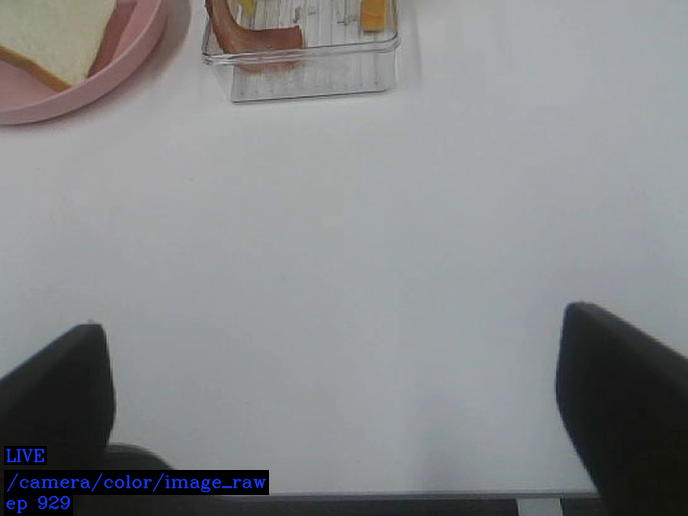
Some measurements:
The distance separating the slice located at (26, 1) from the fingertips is 432 millimetres.
